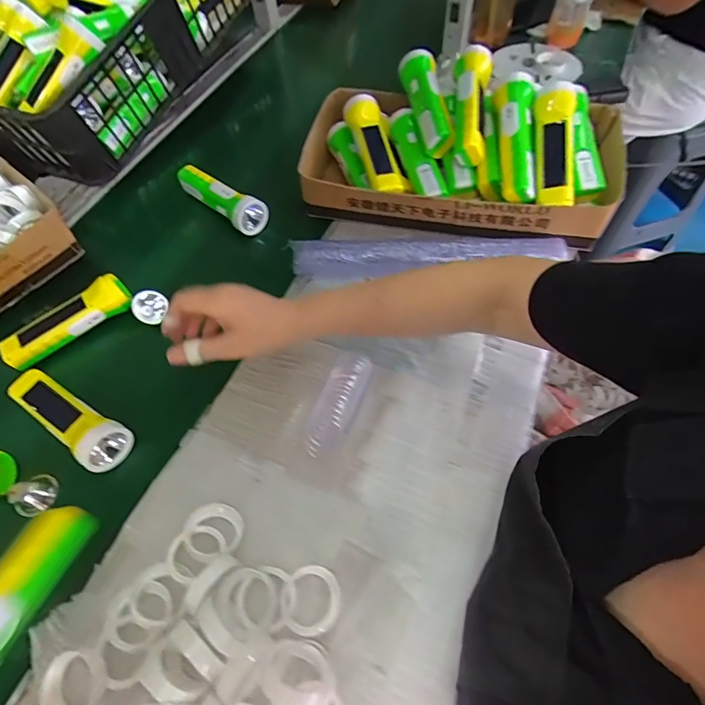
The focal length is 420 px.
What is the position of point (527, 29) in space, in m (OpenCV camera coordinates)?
(0.261, -0.483, 0.626)

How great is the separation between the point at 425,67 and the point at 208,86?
1.447 ft

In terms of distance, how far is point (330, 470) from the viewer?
0.441 m

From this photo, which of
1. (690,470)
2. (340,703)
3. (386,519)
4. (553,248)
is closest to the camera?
(690,470)

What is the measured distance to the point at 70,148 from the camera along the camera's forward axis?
0.593m

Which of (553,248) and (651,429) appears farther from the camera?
(553,248)

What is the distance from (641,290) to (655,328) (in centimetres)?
2.7

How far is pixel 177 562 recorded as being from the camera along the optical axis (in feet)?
1.301

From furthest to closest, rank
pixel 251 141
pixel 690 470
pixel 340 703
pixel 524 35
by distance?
1. pixel 251 141
2. pixel 524 35
3. pixel 340 703
4. pixel 690 470

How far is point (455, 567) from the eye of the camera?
37.7cm

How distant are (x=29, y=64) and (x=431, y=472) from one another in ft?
2.380

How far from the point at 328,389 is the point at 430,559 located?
8.03 inches

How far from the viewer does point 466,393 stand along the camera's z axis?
469 mm

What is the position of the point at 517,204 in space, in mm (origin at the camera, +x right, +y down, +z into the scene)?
(195, -176, 495)

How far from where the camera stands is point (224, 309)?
394 mm

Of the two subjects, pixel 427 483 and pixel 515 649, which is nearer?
pixel 515 649

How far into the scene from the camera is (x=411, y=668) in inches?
13.70

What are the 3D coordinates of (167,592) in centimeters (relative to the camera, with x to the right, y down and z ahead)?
(-17.1, 22.3, 38.8)

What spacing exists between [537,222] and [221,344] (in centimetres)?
39.9

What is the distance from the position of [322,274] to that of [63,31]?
0.433 metres

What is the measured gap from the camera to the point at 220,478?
446 millimetres

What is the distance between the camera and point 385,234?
0.610 metres

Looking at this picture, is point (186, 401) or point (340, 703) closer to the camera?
point (340, 703)
